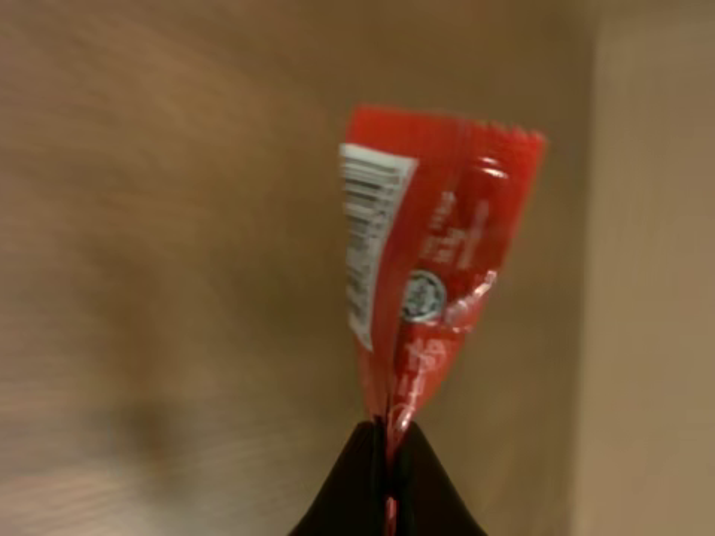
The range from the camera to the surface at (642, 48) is 14.6 inches.
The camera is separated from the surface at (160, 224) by 5.6 inches.
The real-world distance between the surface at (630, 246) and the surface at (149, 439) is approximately 14.7 inches.
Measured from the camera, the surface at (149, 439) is 5.5 inches away.
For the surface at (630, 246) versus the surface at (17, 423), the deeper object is the surface at (630, 246).
